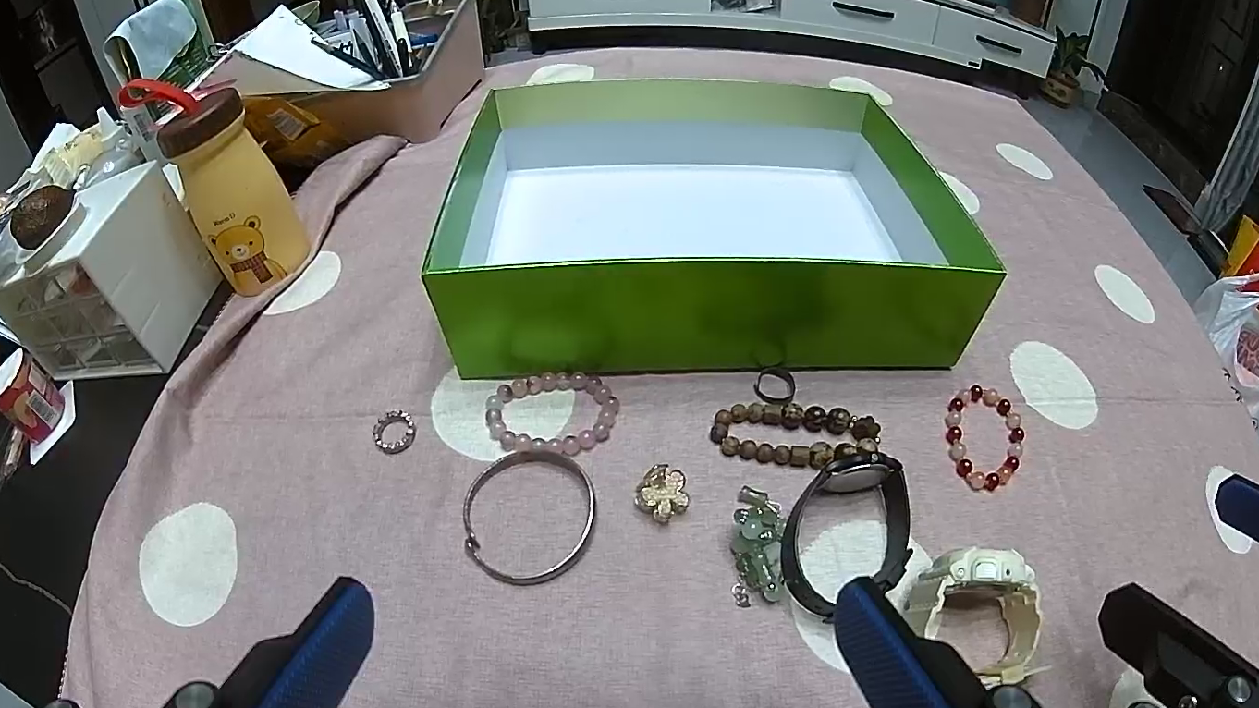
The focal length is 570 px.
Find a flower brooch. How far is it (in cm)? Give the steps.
Location: (661, 492)
Edge pixels: (651, 519), (677, 468)
Span in the image = √((677 − 651)² + (519 − 468)²) = 57 px
True span ≈ 2.4 cm
Distance = focal length × true span ÷ span in the image = 570 × 2.4 ÷ 57 = 24.0 cm
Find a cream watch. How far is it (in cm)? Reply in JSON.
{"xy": [975, 604], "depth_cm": 20.4}
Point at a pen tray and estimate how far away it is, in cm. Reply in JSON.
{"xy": [379, 82], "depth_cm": 39.6}
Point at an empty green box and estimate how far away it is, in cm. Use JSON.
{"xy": [715, 319], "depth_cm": 25.1}
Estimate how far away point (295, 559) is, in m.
0.23
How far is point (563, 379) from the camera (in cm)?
28.0
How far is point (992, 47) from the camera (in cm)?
140.9
